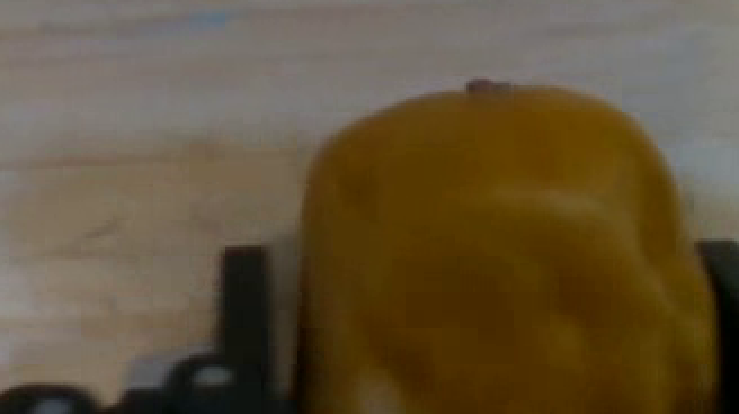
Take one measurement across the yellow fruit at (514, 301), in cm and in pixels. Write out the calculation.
Real size ≈ 4.8 cm
Endpoints: (303, 301), (713, 301)
Size in the image = 713 - 303 = 410 px
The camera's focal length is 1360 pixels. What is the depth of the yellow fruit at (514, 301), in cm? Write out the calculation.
Depth = focal length * real size / size in the image = 1360 * 4.8 / 410 = 15.9 cm
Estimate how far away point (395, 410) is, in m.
0.156
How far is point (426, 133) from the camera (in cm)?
17.0
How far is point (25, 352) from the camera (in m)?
0.228
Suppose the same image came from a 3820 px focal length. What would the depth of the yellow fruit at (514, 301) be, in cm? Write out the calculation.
Depth = focal length * real size / size in the image = 3820 * 4.8 / 410 = 44.7 cm
